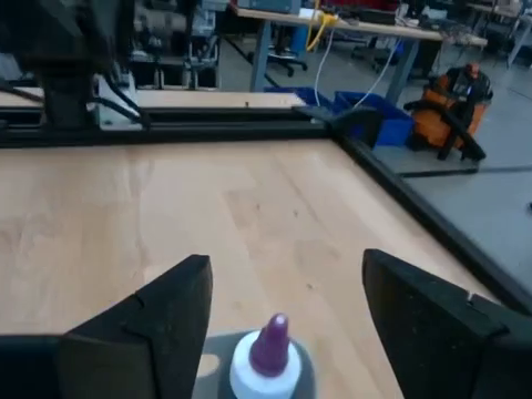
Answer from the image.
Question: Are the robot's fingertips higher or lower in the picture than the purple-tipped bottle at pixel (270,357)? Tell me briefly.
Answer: In the picture, the robot's fingertips appear higher than the purple-tipped bottle at pixel (270,357).

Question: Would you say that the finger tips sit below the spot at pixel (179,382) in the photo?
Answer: No.

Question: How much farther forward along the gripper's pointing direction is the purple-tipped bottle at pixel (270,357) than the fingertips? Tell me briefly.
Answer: Approx. 1 centimetre.

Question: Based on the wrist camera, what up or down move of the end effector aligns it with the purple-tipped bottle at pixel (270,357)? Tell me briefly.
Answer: 5 centimetres down relative to the gripper axis.

